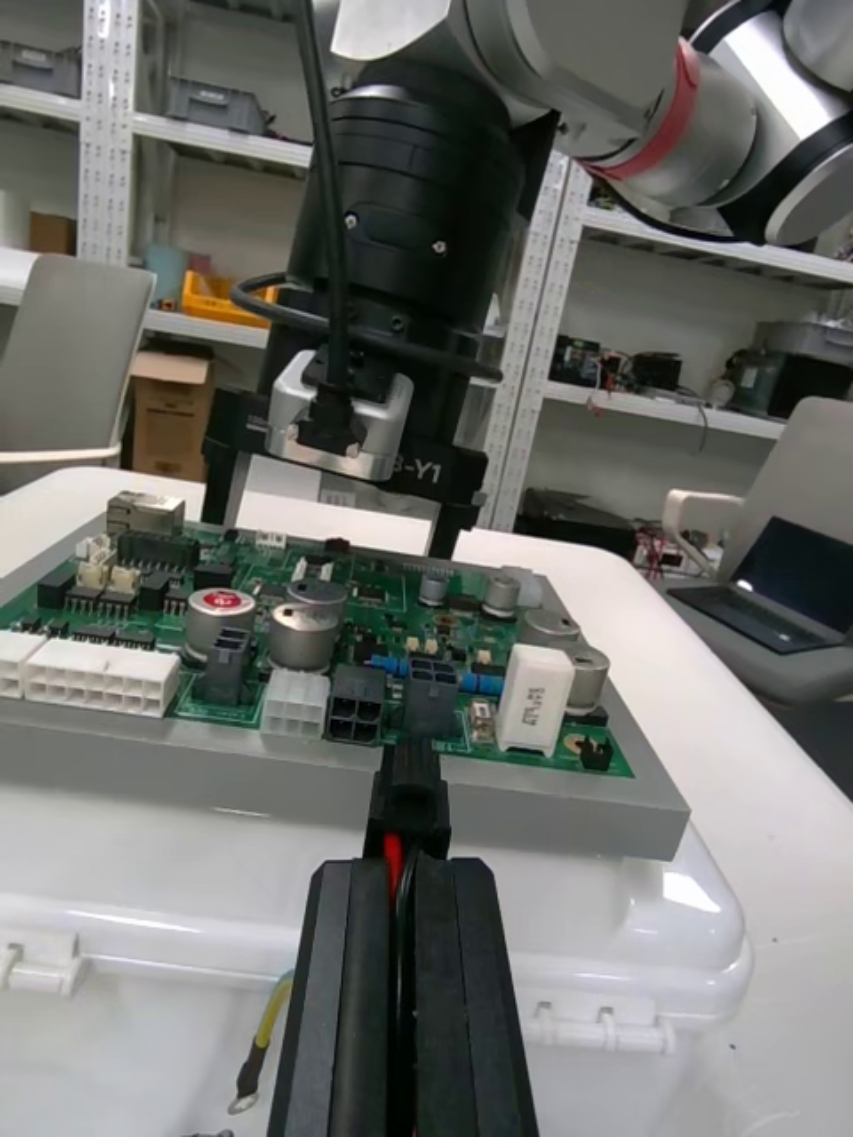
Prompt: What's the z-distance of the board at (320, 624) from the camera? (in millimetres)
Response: 187 mm

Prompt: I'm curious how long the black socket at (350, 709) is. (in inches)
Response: 0.7 in

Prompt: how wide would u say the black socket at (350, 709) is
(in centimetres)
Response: 1.3 cm

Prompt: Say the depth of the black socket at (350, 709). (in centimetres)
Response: 16.4 cm

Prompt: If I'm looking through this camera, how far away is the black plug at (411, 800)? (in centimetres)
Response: 11.4 cm

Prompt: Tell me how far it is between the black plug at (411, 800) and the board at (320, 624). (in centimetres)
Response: 8.1 cm

